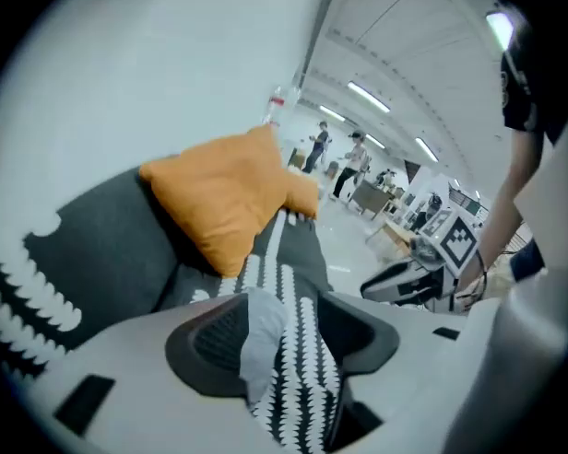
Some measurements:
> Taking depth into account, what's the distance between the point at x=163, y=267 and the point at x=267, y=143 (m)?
Somewhere around 0.554 m.
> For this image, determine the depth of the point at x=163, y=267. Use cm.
28.2 cm from the camera.
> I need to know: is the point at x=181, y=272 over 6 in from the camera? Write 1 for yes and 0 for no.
1
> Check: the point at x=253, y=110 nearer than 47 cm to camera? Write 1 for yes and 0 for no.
0
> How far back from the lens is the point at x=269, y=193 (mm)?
567 mm or so.
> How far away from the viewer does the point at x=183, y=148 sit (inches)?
13.3 in or so.
